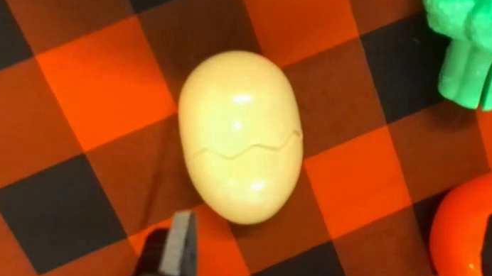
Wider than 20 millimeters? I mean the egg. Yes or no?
Yes
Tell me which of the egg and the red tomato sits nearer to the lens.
The egg
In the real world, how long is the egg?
61 millimeters
